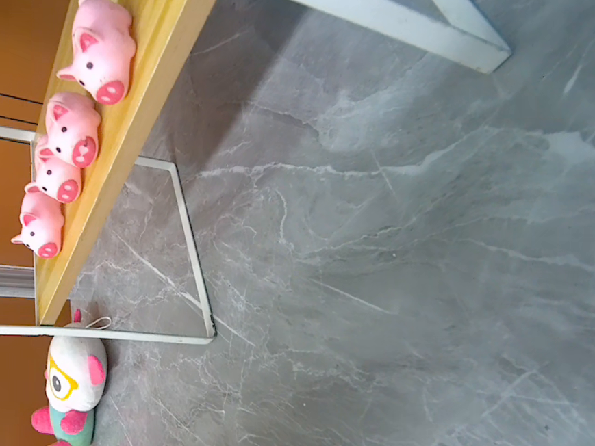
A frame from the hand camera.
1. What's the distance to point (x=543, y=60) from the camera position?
About 256mm.
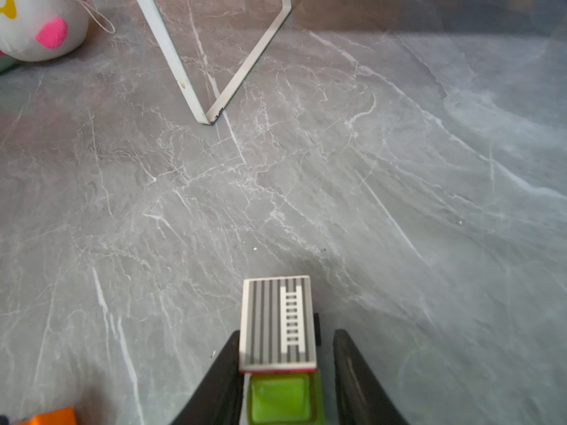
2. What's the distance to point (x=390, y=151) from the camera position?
About 160mm.
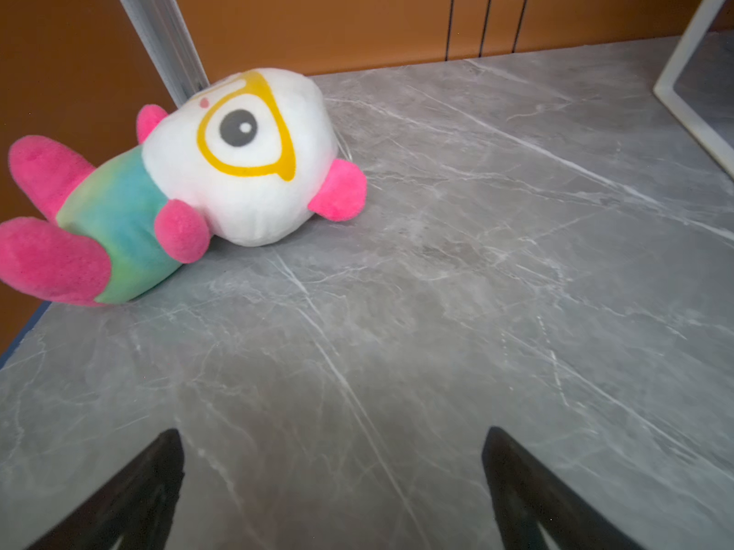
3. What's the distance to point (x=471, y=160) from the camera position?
About 242mm.
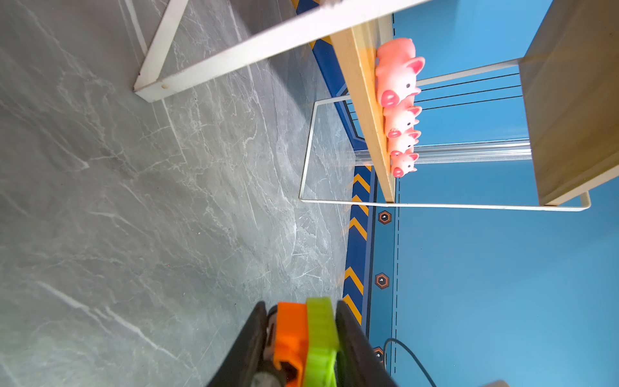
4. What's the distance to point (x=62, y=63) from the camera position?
About 129mm.
